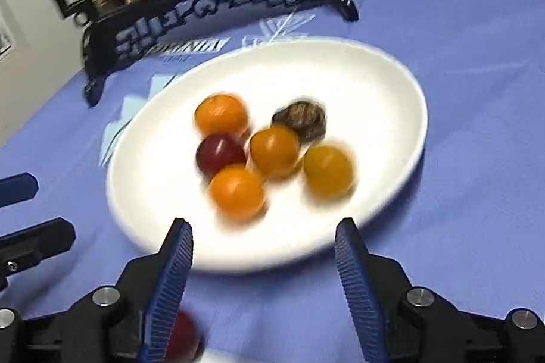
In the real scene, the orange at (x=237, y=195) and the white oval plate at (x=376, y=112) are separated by 13.6 cm, point to point.
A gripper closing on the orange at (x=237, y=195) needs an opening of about 3.3 cm.
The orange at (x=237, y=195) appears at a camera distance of 22.6 cm.
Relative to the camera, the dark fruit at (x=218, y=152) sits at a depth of 26.0 cm.
